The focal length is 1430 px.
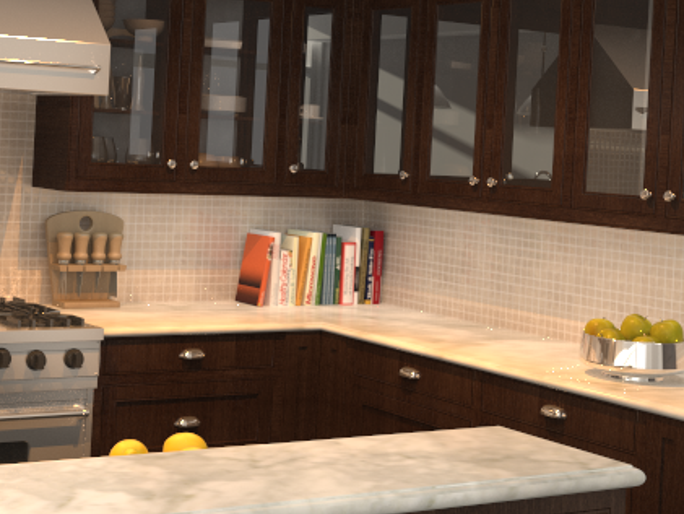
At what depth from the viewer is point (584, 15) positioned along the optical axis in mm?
4573

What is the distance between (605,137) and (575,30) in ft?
1.21

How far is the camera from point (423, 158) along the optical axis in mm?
5234

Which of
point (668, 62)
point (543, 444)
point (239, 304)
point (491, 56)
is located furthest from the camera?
point (239, 304)

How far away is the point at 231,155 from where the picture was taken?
529 centimetres

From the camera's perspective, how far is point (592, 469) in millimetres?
2196

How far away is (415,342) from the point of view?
4818 mm

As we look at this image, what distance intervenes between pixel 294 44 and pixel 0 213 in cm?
127

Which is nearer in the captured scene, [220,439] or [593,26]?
[593,26]

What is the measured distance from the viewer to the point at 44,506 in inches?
69.5

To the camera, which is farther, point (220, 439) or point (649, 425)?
point (220, 439)

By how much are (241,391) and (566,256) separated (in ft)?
4.01

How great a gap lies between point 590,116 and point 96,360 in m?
1.76

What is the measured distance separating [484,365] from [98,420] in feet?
4.20

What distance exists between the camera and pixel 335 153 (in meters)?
5.56

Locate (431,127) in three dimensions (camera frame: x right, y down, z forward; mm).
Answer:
(320, -467, 5196)

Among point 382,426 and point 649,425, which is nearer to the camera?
point 649,425

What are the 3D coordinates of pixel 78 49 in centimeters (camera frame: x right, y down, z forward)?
(-85, -67, 456)

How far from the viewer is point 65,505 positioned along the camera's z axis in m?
1.78

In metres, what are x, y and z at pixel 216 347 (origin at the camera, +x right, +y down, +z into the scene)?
(-0.43, 0.31, 4.97)

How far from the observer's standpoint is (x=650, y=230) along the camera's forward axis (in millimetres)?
4369

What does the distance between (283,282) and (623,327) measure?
1661 mm

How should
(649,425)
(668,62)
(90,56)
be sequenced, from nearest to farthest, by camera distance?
1. (649,425)
2. (668,62)
3. (90,56)
